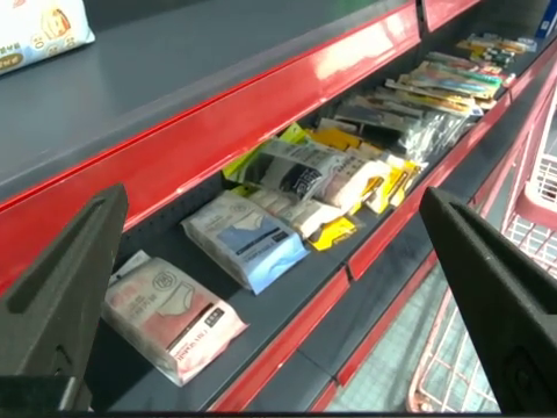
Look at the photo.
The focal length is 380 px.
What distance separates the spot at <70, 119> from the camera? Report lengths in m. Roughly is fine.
0.20 m

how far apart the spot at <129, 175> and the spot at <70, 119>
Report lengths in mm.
46 mm

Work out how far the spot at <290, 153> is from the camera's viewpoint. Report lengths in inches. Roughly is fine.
29 in

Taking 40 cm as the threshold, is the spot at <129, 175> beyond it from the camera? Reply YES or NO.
NO

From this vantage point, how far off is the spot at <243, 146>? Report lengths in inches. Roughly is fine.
10 in

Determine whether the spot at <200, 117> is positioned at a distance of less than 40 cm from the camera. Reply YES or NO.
YES

